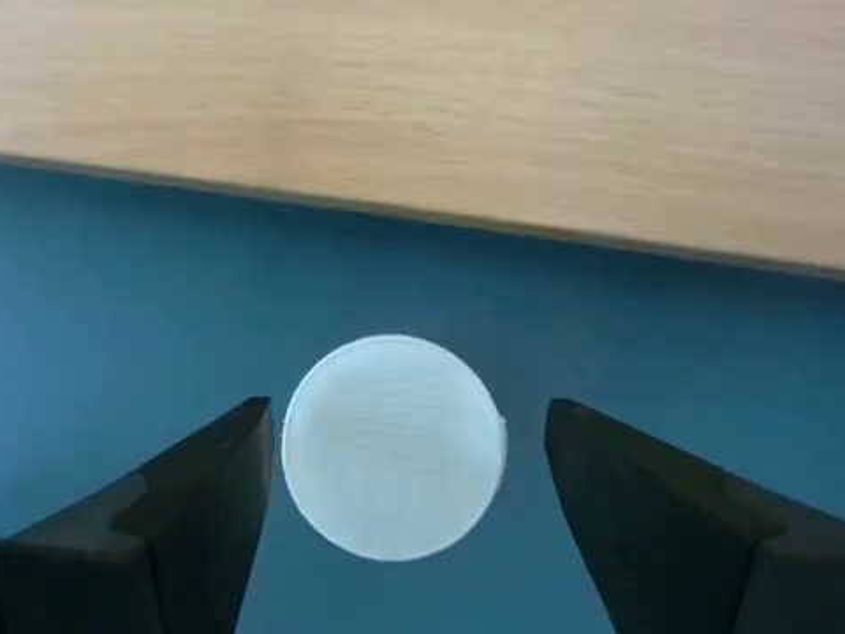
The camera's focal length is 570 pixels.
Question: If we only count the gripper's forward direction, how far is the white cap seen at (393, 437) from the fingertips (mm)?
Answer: 7 millimeters

